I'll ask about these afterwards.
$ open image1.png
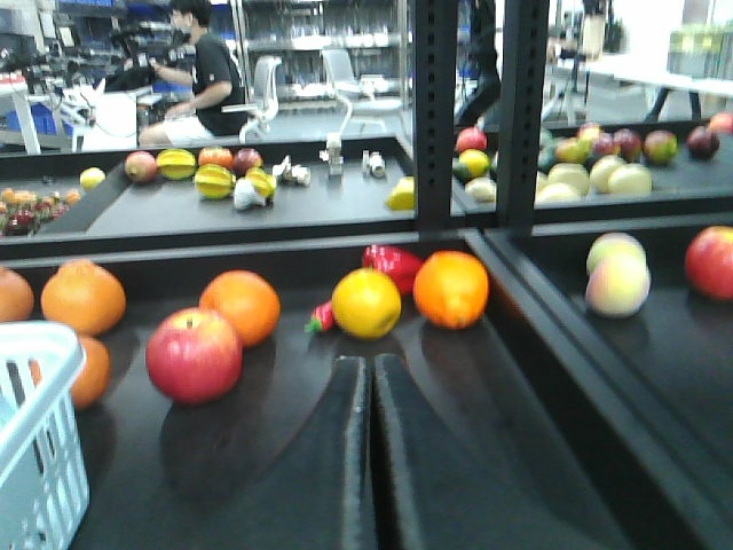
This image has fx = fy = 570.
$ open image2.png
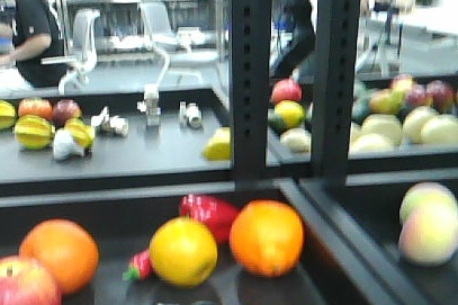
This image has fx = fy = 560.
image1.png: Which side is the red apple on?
left

